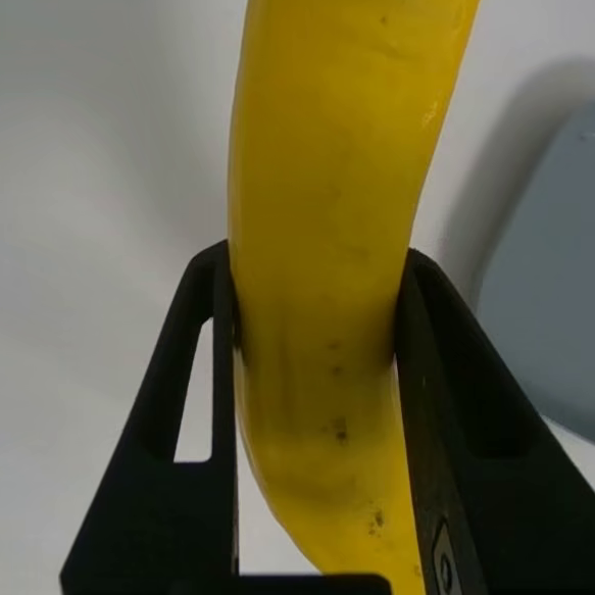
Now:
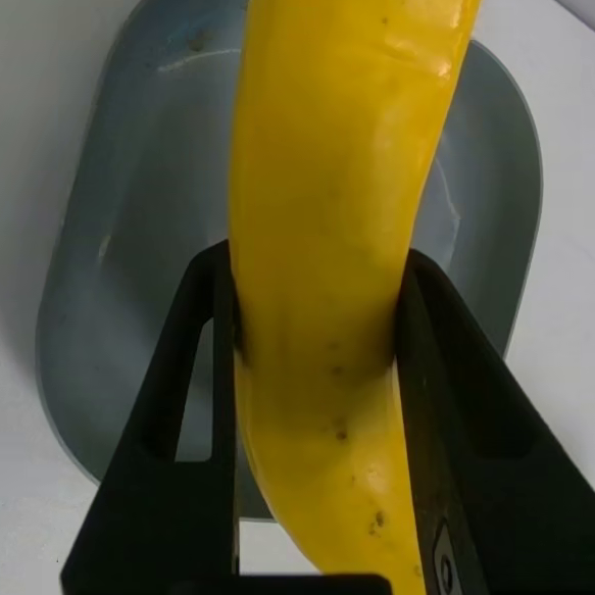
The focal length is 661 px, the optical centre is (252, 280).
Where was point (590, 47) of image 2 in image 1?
out of view
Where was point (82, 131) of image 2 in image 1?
[503, 175]
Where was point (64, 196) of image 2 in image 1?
[484, 210]
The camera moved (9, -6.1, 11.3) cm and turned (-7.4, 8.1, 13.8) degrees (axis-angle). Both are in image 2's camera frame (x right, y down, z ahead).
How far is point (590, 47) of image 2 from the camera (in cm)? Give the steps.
In image 1: out of view, so can't triangulate
Depth: about 24.2 cm
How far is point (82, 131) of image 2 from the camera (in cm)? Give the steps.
In image 1: (503, 175)
Lens distortion: small
Corrected for the turn = (503, 175) rotated by (7.4, -8.1, -13.8) degrees = (366, 46)
Shift in x = 366 - 82 = 284 px
Pixels from centre = 366 - 252 = 114 px
Depth = (focal length * move right - pixels from centre * move ahead) / shift = (661 * 9 - 114 * 11.3) / 284 = (5949 - 1288.2) / 284 = 4660.8 / 284 = 16.4 cm
